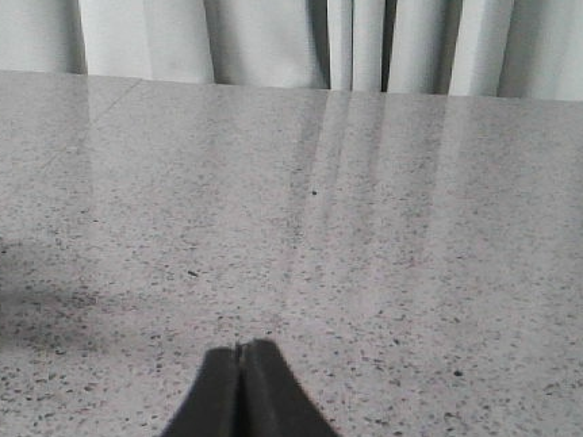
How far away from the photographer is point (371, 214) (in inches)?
15.31

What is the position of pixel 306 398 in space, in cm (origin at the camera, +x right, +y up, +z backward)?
(0.2, -2.5, -9.3)

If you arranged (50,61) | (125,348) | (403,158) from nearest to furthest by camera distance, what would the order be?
(125,348)
(403,158)
(50,61)

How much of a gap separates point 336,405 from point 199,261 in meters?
0.116

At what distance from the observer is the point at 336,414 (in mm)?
236

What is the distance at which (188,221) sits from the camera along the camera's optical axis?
367 millimetres

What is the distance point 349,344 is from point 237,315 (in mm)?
50

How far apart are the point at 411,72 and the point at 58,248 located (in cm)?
41.7

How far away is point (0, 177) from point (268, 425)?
37.4cm

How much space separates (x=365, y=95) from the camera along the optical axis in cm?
62.6

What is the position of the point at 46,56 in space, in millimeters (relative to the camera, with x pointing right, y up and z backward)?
(-252, 167, -666)

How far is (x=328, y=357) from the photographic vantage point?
264mm

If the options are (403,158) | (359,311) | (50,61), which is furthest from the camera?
(50,61)

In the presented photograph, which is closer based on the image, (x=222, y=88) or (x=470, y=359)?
(x=470, y=359)

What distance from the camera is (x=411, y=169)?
0.456 meters

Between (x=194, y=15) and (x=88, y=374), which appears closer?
(x=88, y=374)

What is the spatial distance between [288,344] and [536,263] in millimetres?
147

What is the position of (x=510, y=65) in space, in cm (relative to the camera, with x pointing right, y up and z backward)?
(20.9, 14.6, -65.3)

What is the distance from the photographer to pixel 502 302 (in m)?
0.309

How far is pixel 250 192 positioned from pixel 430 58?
308mm

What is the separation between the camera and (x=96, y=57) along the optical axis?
2.174 feet

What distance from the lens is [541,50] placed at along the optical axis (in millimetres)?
638

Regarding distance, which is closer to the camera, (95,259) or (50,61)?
(95,259)
